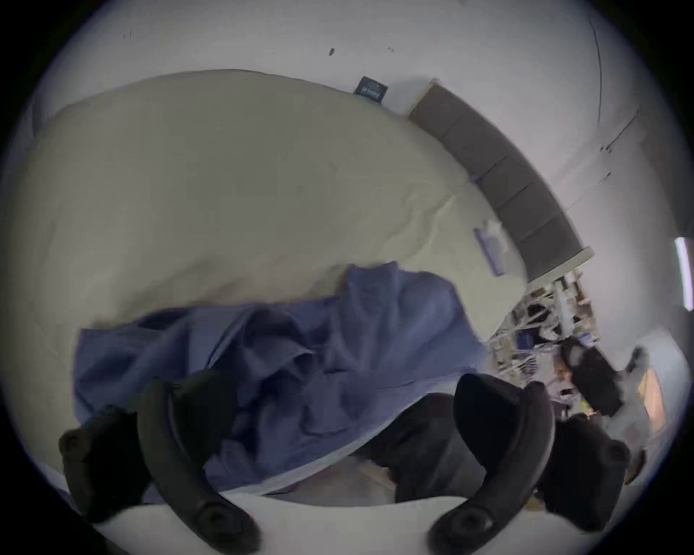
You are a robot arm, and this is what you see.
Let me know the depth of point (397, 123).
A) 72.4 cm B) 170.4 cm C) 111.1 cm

A)

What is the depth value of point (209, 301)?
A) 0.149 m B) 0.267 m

A)

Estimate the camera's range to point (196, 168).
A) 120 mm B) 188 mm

B)

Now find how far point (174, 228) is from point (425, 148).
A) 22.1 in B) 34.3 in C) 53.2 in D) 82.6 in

B)

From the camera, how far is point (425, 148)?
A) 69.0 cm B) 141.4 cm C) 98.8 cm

A)

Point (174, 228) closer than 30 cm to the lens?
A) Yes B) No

A)

